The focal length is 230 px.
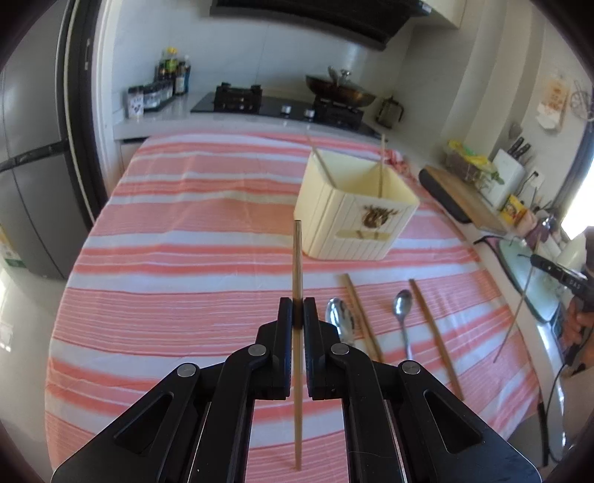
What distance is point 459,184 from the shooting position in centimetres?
64.6

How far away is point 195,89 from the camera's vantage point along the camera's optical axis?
87.0cm

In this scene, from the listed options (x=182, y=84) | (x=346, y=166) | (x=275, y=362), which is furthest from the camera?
(x=182, y=84)

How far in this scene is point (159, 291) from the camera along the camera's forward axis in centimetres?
24.8

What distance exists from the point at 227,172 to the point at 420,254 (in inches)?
17.45

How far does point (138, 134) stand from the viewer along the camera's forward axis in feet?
1.678

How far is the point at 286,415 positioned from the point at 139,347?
0.175 metres

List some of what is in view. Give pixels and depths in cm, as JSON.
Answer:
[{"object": "holder", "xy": [352, 215], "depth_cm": 29.0}]

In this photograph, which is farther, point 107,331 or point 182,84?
point 182,84

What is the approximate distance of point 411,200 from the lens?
31.8 centimetres

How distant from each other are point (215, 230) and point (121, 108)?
620 mm

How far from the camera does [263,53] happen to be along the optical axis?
2.681 ft

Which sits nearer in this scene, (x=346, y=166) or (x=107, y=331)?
(x=107, y=331)

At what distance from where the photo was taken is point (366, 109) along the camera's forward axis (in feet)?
3.660

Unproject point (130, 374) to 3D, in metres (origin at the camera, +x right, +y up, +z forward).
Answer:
(-0.175, -0.137, 0.168)

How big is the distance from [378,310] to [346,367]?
268 millimetres

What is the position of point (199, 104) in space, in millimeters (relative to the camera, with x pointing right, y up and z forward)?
(-343, 508, 658)

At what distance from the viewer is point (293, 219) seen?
1.317 feet
